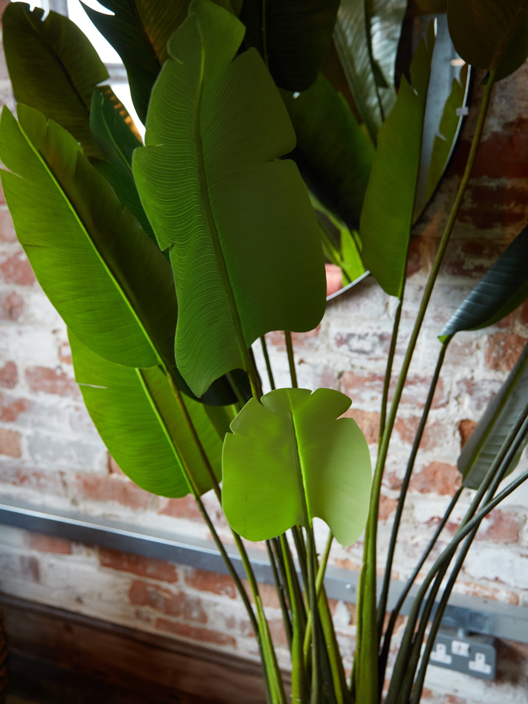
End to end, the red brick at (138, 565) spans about 22 cm.
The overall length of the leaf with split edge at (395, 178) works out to 40 cm.
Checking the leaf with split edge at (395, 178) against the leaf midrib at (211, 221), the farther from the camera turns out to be the leaf with split edge.
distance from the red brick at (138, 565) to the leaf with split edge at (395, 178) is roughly 135 cm
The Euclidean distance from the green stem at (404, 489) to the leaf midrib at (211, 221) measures 60 cm.
